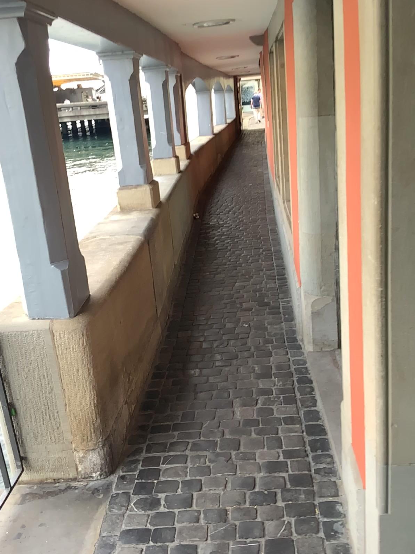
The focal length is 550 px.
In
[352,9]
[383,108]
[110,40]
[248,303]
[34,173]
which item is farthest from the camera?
[248,303]

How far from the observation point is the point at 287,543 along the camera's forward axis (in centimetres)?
197

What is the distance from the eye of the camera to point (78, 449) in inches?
95.5

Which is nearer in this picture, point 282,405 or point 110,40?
point 282,405

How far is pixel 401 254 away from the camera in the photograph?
130 centimetres

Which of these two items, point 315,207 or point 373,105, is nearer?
point 373,105

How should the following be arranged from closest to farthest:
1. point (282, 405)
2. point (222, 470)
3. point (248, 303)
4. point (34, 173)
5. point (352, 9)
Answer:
point (352, 9) < point (34, 173) < point (222, 470) < point (282, 405) < point (248, 303)

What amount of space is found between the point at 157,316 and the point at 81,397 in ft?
4.61

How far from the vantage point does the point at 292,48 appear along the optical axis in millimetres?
2879

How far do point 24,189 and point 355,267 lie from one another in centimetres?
124

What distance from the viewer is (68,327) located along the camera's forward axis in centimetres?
223

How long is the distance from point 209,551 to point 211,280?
2.94m

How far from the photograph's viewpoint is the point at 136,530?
2.11 m

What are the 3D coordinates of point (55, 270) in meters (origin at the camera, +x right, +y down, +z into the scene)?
(-0.60, -0.03, 2.19)

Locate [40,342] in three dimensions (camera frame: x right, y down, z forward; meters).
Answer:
(-0.67, 0.26, 2.24)

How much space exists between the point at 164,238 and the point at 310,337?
1.51 metres

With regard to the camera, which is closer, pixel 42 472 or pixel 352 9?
pixel 352 9

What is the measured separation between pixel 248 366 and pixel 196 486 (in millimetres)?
1052

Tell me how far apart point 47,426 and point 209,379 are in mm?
1049

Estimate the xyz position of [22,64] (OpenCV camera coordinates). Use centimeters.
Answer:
(-65, -74, 193)

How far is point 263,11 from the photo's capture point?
4.21 metres

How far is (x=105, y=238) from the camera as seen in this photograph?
3298 mm

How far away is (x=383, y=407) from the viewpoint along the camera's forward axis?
56.2 inches
